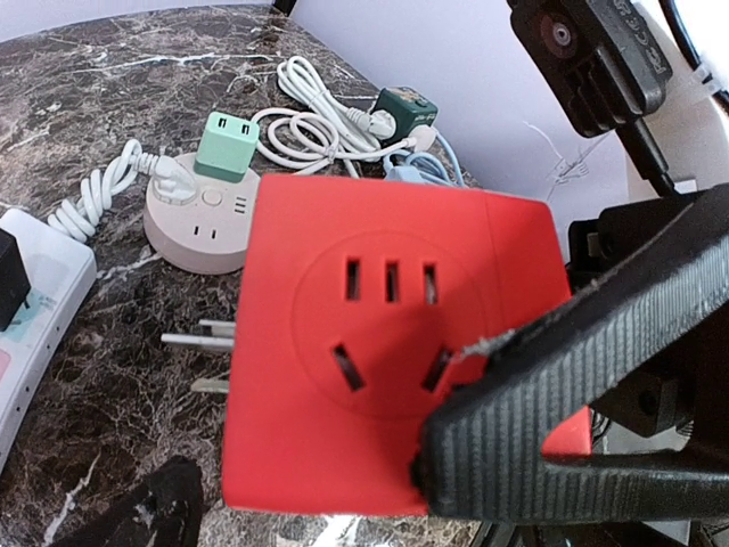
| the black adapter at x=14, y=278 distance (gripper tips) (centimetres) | 20 |
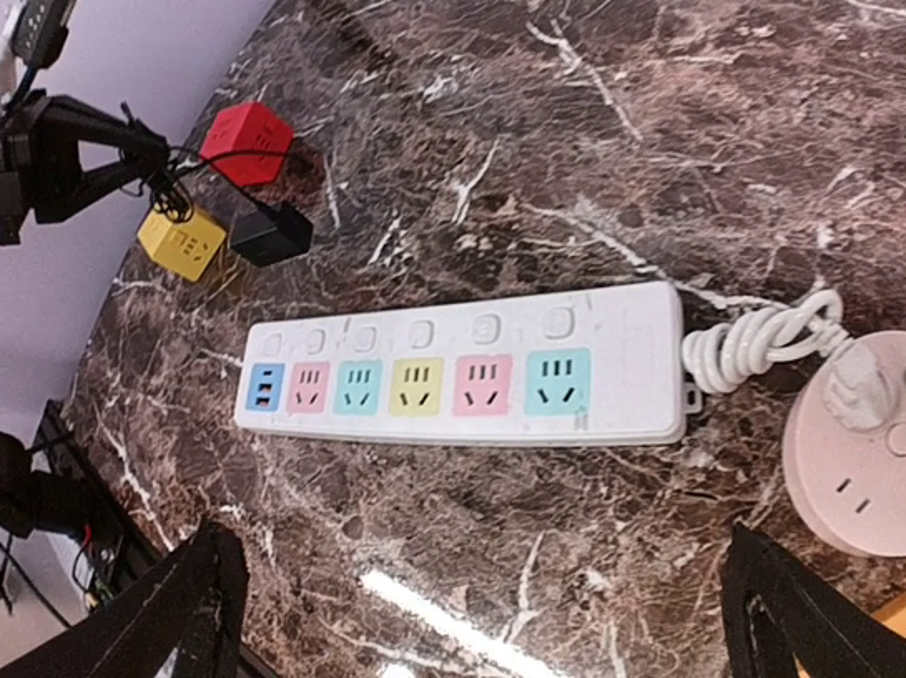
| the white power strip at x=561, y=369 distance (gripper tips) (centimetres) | 19 |
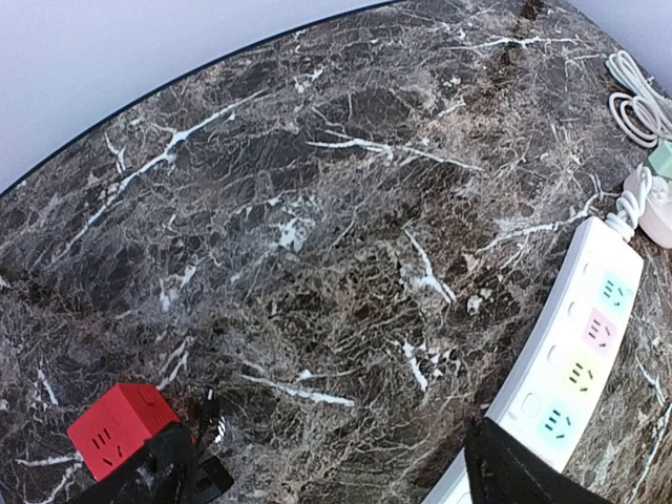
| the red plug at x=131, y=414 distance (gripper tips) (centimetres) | 16 |
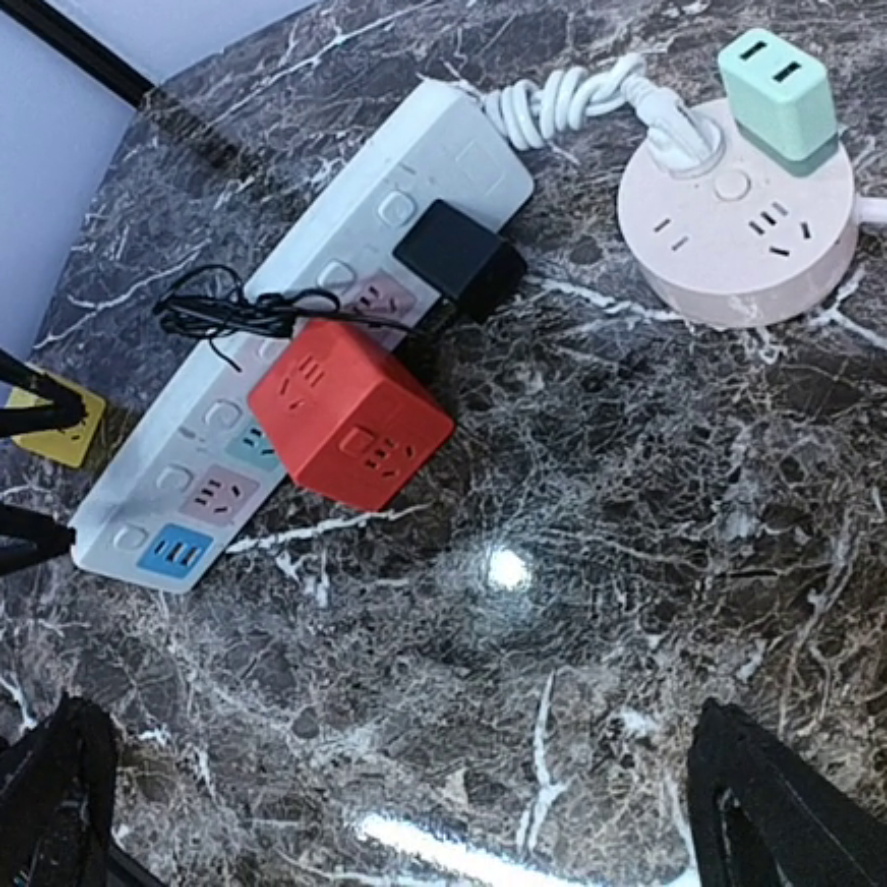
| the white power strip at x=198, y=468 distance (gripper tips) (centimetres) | 26 |
